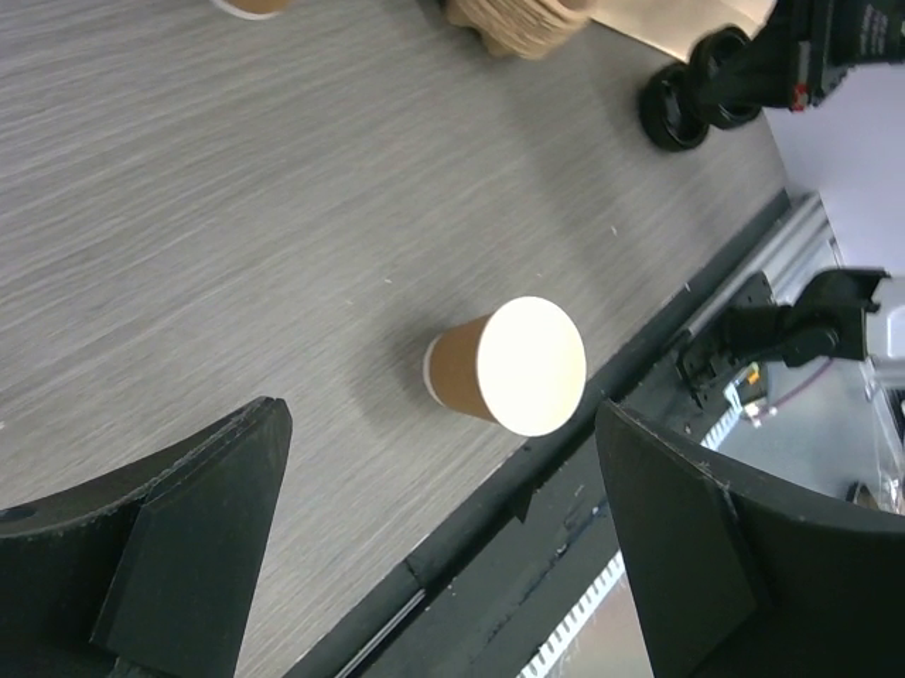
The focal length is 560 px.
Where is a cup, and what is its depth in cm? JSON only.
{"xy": [511, 367], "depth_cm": 34.3}
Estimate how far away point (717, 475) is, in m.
0.092
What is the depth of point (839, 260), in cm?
79.0
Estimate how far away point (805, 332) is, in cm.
51.4
